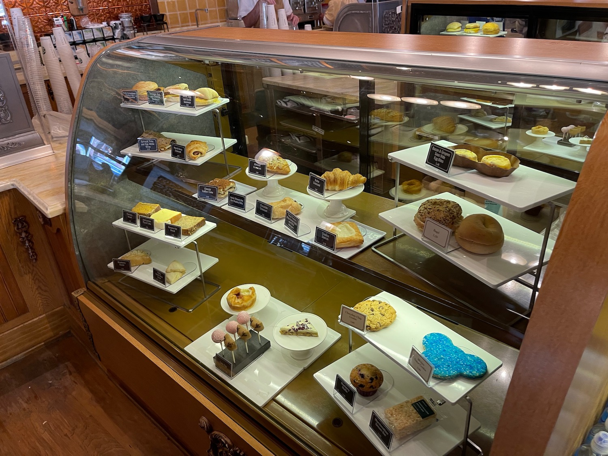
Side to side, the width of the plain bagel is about 0.1 m.
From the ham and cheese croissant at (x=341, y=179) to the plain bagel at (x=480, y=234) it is 0.5 m.
